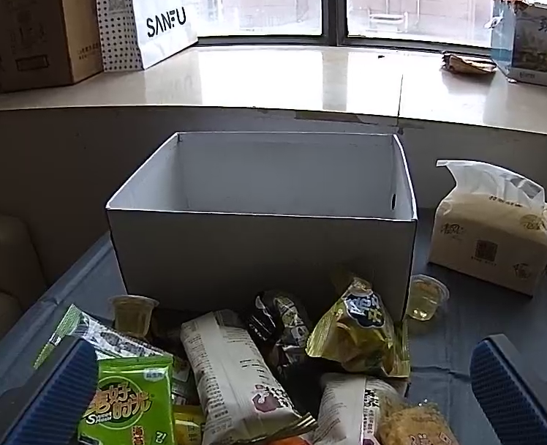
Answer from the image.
How far does the point at (276, 45) lie from the point of view of this shot? Tell me briefly.
Answer:
About 109 cm from the camera.
what is distance between the point at (165, 118) and the point at (440, 343)
Tell me briefly.
Answer:
Close to 50 cm.
Checking: how far is the point at (255, 368) from the point at (374, 331)? Tell me briefly.
Answer:
Around 10 cm, point to point.
From this vantage point, how far off is the point at (165, 118)? Answer in a sentence.
Answer:
I'd estimate 67 cm.
What depth does the camera see the point at (374, 331) at? Tell me briefly.
Answer:
Estimated at 34 cm.
What's the camera's distance to the point at (347, 355)? Tell me briefly.
Answer:
Looks like 34 cm.
